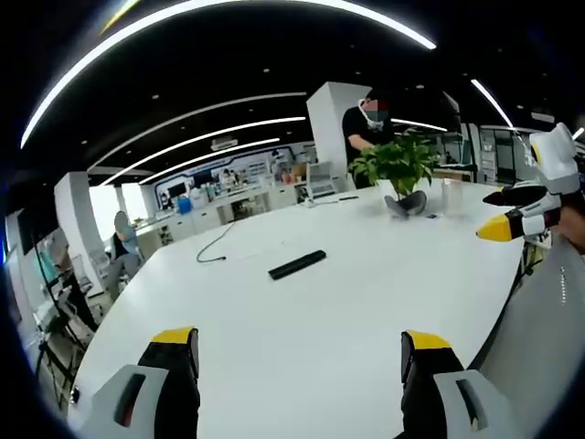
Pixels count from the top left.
Q1. Is the spot at pixel <246, 379> nearer to the camera than the spot at pixel <154, 229>, or the other way round?
A1. The spot at pixel <246, 379>.

Q2. Is the spot at pixel <175, 221> nearer to the camera than the spot at pixel <433, 324>, or the other way round?
A2. The spot at pixel <433, 324>.

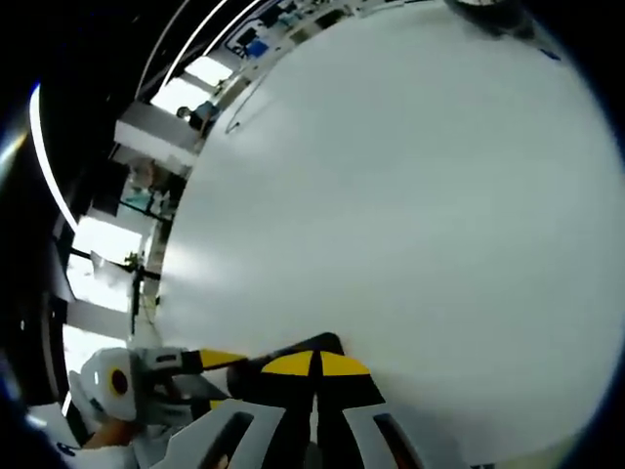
Q3. Is the spot at pixel <375, 351> nearer to the camera than the spot at pixel <378, 157>, or the other way round?
A3. The spot at pixel <375, 351>.

Q4. Is the spot at pixel <406, 127> nearer to the camera than the spot at pixel <376, 393>, or the other way round?
A4. The spot at pixel <376, 393>.

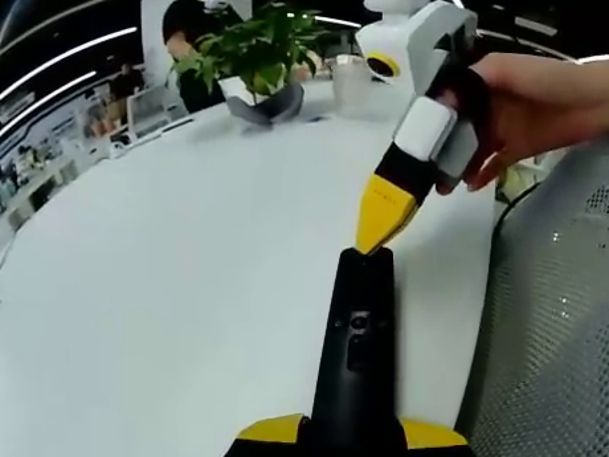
Q5. Is the spot at pixel <336, 209> nearer to the camera than the spot at pixel <180, 345>, or the other way round?
A5. The spot at pixel <180, 345>.

Q6. Is the spot at pixel <446, 331> nearer to the camera than the spot at pixel <485, 225>, or the other way round?
A6. The spot at pixel <446, 331>.

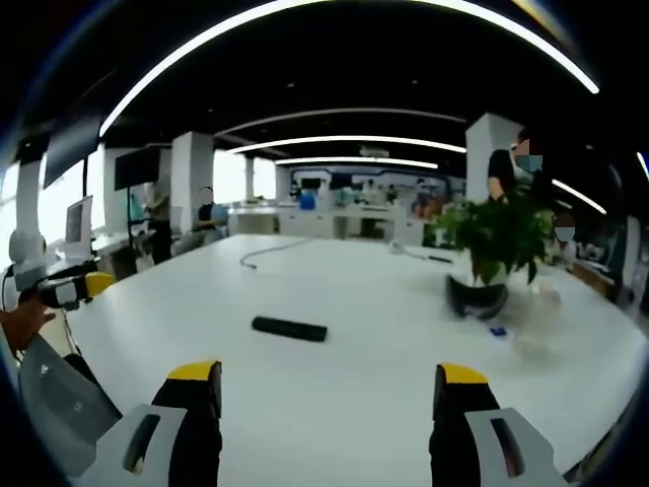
Q7. Is the spot at pixel <432, 205> nearer to the camera than the spot at pixel <407, 410>, or the other way round?
A7. The spot at pixel <407, 410>.

Q8. Is the spot at pixel <188, 300> nearer to the camera than the spot at pixel <240, 171>, or the other way round?
A8. The spot at pixel <188, 300>.

